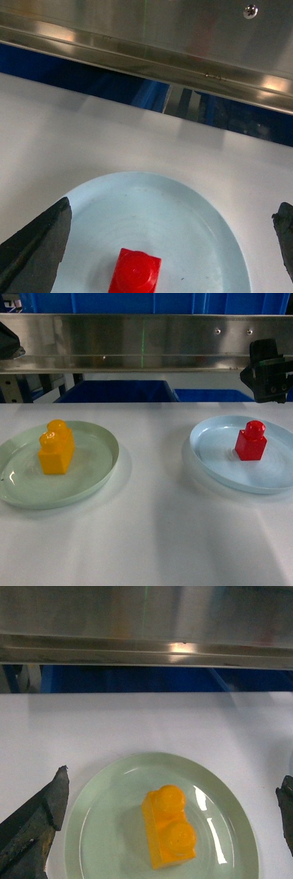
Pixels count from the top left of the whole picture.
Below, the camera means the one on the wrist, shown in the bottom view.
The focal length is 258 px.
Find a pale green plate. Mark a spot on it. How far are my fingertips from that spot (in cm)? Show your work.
Where the fingertips would meet: at (171, 790), depth ≈ 10.0 cm
Pale green plate: at (104, 828), depth ≈ 24.6 cm
Ahead = object depth − fingertip depth = 24.6 − 10.0 = 14.6 cm
Right of the fingertips ≈ -5.1 cm
Down from the fingertips ≈ 6.9 cm
Distance = √(ahead² + right² + down²) = √(14.6² + (-5.1)² + 6.9²) = 16.9 cm
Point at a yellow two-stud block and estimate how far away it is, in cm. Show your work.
Position in the image: (170, 833)
Edges: (161, 786), (176, 863)
Size in the image = √((176 − 161)² + (863 − 786)²) = 78 px
Actual size ≈ 6.3 cm
Depth = focal length × actual size / size in the image = 258 × 6.3 / 78 = 20.8 cm
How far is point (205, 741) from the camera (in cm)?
34.3
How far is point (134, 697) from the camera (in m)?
0.368
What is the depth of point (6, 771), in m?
0.268
